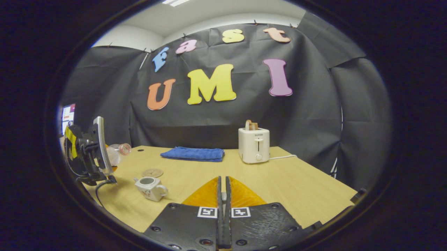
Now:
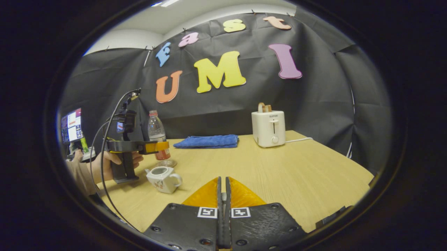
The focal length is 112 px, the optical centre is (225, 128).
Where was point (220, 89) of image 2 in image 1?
[210, 102]
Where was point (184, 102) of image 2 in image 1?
[174, 112]
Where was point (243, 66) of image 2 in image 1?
[235, 81]
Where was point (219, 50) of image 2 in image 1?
[214, 61]
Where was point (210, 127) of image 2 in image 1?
[197, 138]
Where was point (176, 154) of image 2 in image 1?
[162, 164]
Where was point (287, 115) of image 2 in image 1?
[272, 133]
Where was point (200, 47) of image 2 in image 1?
[196, 57]
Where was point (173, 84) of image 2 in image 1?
[165, 92]
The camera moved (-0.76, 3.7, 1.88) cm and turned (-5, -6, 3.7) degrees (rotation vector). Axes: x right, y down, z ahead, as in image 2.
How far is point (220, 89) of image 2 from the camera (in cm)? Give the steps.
In image 1: (210, 102)
Lens distortion: too large to triangulate
Depth by eye ≈ 71.6 cm
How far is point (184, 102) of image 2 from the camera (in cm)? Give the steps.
In image 1: (174, 112)
Lens distortion: too large to triangulate
Depth by eye ≈ 81.4 cm
